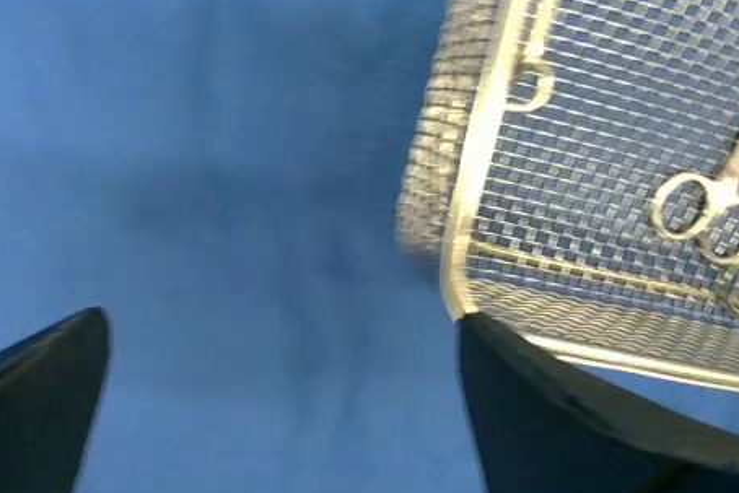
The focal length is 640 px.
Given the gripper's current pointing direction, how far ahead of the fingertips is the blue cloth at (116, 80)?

~10 centimetres

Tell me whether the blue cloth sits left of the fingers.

yes

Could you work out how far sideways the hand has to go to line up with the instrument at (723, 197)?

18 centimetres to the right

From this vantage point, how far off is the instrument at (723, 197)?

~27 centimetres

